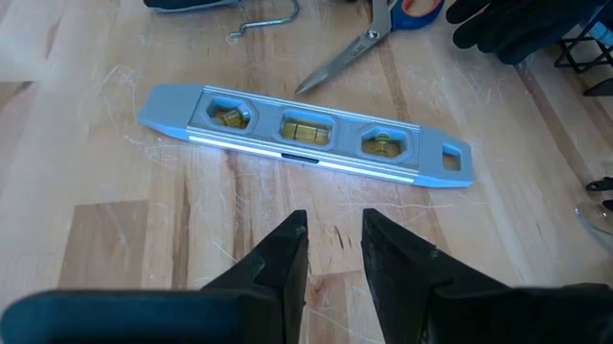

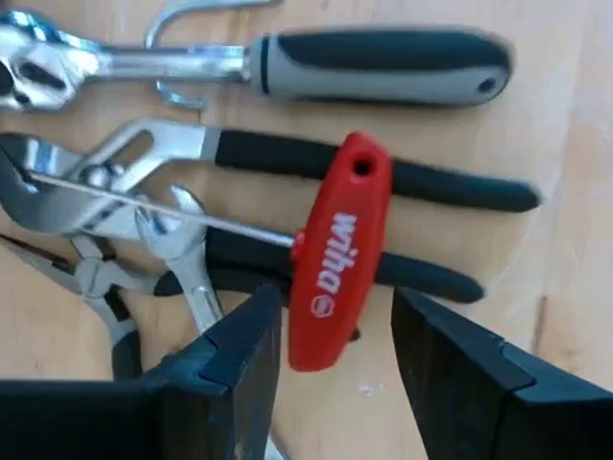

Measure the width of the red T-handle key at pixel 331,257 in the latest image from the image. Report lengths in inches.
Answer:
About 1.1in across.
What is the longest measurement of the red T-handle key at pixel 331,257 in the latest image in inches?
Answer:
My estimate is 3.1in.
